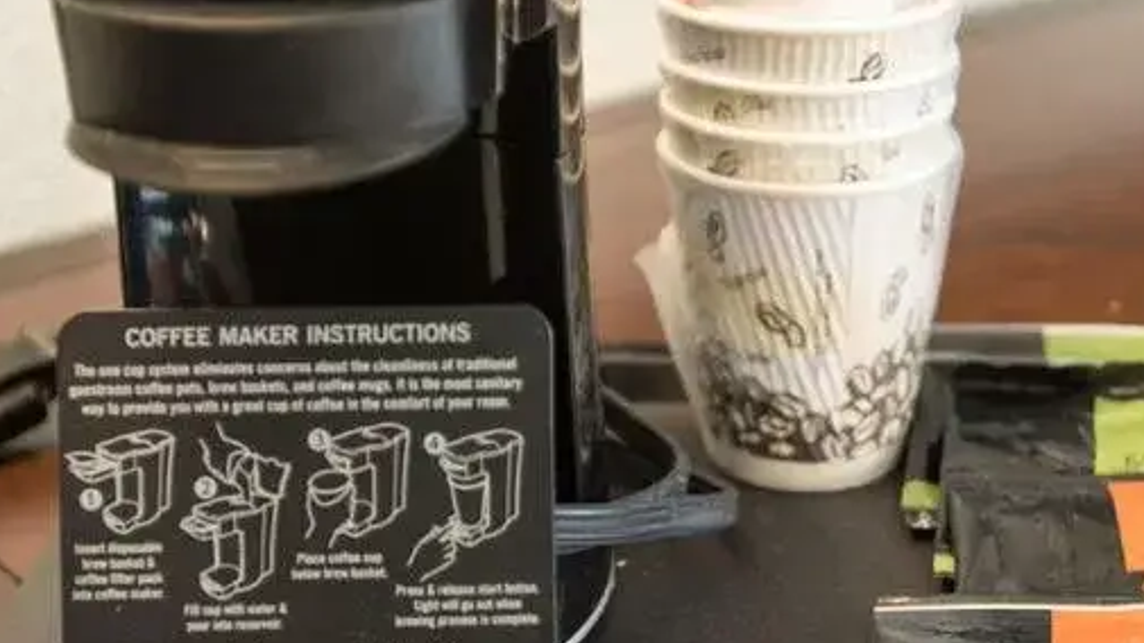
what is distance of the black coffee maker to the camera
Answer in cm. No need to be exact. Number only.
69
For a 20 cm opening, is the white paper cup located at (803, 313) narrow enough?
yep
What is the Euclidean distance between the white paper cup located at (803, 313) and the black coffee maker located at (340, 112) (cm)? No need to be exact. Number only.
20
